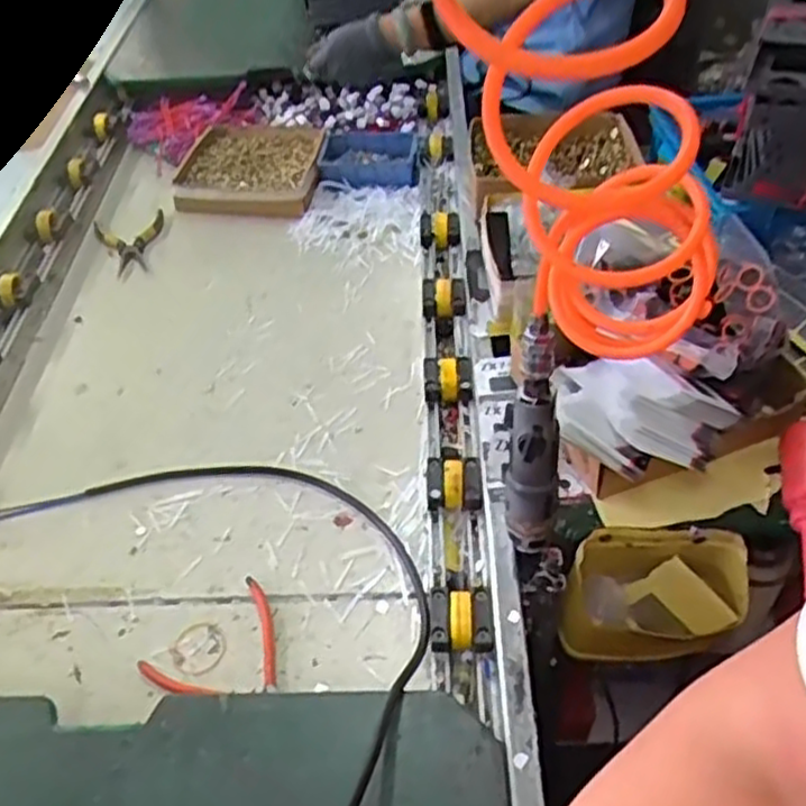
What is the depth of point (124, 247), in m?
1.152
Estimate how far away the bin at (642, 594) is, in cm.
71.7
